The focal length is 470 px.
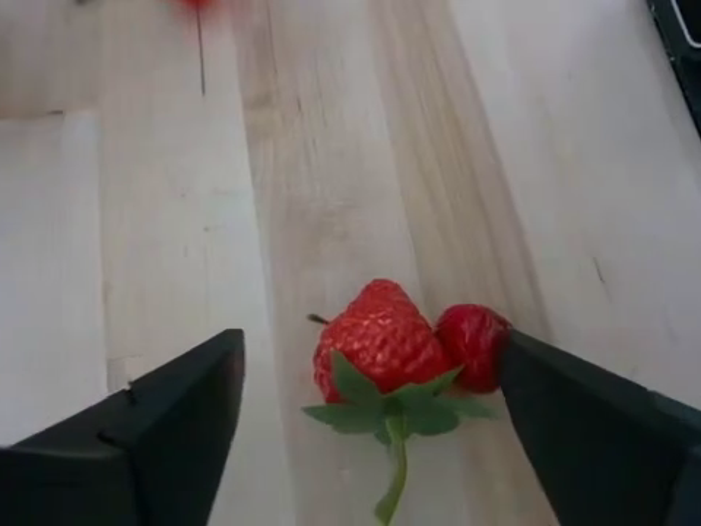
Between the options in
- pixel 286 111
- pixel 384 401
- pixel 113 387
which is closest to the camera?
pixel 384 401

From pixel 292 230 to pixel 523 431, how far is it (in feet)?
0.26

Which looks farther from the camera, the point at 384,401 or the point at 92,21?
the point at 92,21

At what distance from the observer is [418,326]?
0.11 metres

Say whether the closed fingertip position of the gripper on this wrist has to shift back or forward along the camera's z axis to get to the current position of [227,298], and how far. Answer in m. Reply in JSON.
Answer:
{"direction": "forward", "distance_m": 0.023}

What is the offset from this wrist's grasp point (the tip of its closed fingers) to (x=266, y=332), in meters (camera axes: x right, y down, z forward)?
(-0.029, -0.001, 0.021)

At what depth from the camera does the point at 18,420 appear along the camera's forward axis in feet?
0.40

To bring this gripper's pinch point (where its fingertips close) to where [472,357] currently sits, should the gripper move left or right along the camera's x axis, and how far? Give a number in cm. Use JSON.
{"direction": "right", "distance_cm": 2.4}

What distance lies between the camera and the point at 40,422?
0.12 m

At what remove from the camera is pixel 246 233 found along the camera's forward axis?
0.452ft

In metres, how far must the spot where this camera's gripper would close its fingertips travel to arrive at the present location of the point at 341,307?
0.03

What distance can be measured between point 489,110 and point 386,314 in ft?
0.27

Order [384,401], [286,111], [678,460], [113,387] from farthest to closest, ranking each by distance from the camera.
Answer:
[286,111] → [113,387] → [384,401] → [678,460]

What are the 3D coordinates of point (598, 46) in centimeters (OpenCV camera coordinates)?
(8.2, -7.2, 16.0)

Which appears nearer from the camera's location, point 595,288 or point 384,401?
point 384,401

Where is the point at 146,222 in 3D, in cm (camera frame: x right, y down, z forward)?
(-6.0, -1.2, 13.7)

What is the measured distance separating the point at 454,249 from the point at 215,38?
10.4 cm

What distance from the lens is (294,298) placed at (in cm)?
13.4

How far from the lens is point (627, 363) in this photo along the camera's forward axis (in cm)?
13.4

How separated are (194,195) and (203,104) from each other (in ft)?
0.10

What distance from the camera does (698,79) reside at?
0.503ft

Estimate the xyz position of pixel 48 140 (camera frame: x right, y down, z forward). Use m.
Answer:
(-0.094, -0.038, 0.142)

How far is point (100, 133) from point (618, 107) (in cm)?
16.4

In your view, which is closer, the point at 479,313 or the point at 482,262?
the point at 479,313

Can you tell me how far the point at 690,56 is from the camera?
149 mm

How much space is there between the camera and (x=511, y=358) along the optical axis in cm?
10.1

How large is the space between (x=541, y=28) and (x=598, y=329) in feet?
0.33
